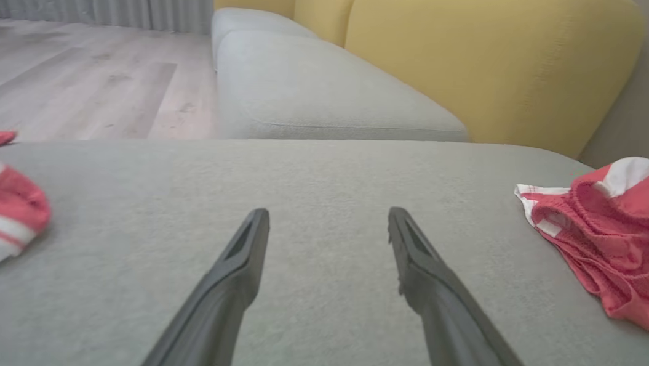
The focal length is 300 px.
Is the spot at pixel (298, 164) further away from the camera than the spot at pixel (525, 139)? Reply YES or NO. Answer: NO
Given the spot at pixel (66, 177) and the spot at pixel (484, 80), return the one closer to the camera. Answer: spot at pixel (66, 177)
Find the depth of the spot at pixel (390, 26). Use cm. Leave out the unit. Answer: 113.6
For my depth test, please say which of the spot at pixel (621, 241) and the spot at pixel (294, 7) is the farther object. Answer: spot at pixel (294, 7)
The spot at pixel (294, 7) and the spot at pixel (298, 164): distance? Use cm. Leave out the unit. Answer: 257.2
